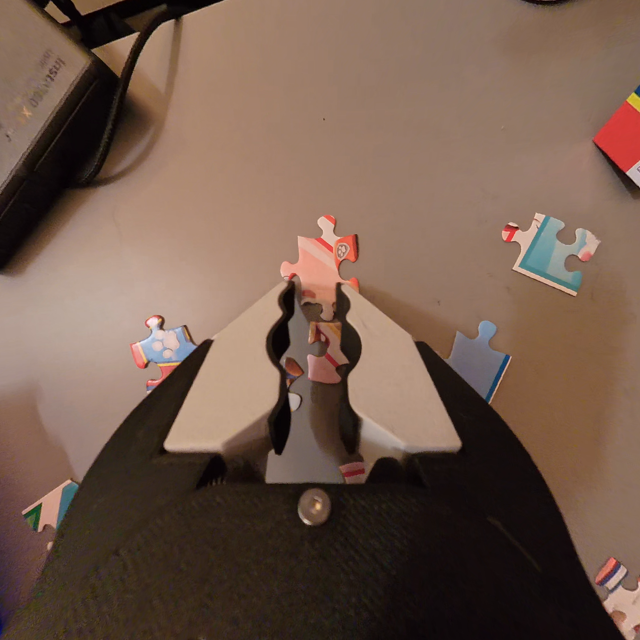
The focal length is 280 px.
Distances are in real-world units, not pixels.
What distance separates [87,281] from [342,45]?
0.638 ft

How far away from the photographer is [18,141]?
0.425 feet

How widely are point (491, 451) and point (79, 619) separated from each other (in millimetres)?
77

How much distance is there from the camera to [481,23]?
150 mm

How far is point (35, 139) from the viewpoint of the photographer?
0.13 metres

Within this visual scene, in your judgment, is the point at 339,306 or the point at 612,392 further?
the point at 612,392

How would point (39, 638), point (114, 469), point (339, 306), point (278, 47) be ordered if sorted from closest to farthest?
1. point (39, 638)
2. point (114, 469)
3. point (339, 306)
4. point (278, 47)

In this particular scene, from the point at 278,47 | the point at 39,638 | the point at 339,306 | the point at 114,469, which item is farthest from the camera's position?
the point at 278,47

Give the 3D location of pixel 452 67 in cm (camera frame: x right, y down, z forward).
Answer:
(7.2, -13.9, 15.1)

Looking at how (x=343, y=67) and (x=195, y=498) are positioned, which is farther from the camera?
(x=343, y=67)

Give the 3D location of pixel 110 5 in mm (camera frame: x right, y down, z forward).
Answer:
(-117, -176, 153)

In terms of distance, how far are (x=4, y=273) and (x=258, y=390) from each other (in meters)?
0.19

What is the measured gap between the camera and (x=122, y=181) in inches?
6.15

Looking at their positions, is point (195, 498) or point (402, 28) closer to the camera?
point (195, 498)

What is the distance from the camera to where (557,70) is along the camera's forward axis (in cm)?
15.0

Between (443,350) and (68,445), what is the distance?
22.1cm

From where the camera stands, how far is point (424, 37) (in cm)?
15.1

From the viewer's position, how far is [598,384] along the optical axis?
0.16 metres

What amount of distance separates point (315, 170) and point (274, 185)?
0.02 meters

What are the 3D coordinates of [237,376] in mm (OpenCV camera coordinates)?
(-24, 16, 82)

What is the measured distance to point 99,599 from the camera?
0.04 m

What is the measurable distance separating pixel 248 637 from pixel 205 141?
192 mm

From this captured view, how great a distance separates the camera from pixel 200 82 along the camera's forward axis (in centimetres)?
15.4
